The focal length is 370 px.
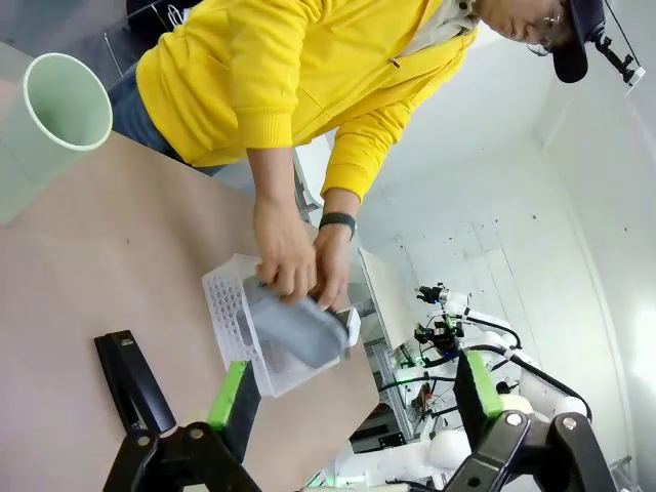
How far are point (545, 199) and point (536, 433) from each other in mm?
3781

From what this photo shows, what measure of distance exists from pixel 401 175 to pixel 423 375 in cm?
216.4

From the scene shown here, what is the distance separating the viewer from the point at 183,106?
0.603 metres

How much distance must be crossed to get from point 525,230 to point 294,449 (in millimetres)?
3336

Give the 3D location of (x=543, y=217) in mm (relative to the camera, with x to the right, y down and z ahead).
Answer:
(2086, -331, 3184)

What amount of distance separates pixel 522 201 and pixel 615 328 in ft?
5.111

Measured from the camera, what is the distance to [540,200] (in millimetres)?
3220

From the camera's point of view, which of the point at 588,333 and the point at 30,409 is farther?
the point at 588,333

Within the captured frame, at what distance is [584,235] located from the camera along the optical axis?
2964 mm

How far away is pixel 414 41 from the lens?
0.569 m

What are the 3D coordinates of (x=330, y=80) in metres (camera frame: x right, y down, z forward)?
(0.003, -0.292, 0.589)

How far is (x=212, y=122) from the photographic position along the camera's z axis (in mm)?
632

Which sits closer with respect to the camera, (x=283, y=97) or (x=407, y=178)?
(x=283, y=97)

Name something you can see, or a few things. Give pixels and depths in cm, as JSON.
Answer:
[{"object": "stapler", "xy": [130, 378], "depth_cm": 31.3}]

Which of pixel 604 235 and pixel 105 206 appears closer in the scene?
pixel 105 206

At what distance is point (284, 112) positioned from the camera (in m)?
0.454

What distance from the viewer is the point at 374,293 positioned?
6.912 ft

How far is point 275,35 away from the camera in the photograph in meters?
0.422
